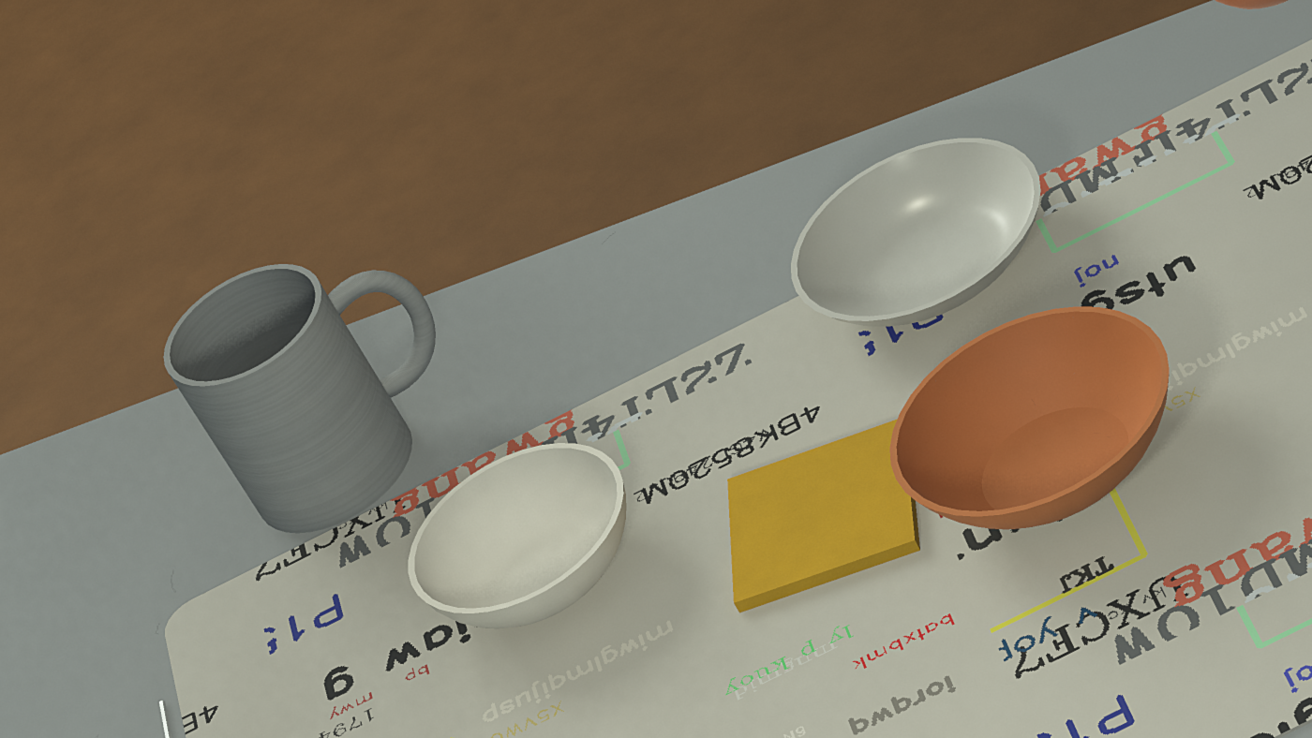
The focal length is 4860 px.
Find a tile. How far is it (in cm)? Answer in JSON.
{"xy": [818, 518], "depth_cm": 203.5}
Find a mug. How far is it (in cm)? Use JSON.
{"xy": [298, 391], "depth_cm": 214.8}
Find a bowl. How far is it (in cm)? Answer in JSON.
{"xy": [1033, 419], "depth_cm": 202.7}
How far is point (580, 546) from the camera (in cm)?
209.3
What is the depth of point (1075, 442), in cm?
200.5
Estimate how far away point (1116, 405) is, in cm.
200.8
